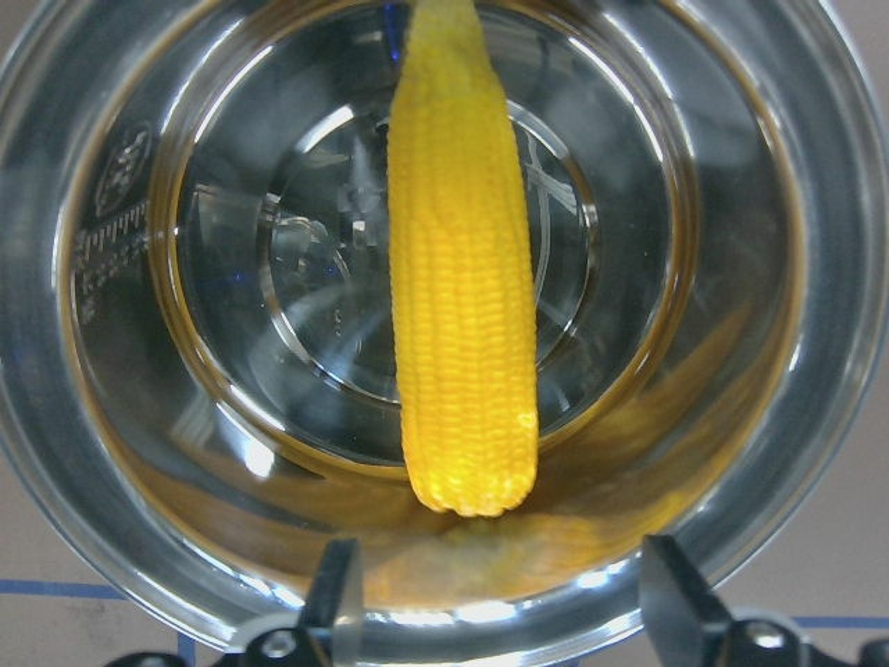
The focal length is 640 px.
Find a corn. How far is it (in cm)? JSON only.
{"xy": [459, 216], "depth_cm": 19.3}
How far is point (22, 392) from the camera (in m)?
0.165
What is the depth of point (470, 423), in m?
0.215
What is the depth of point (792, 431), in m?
0.194
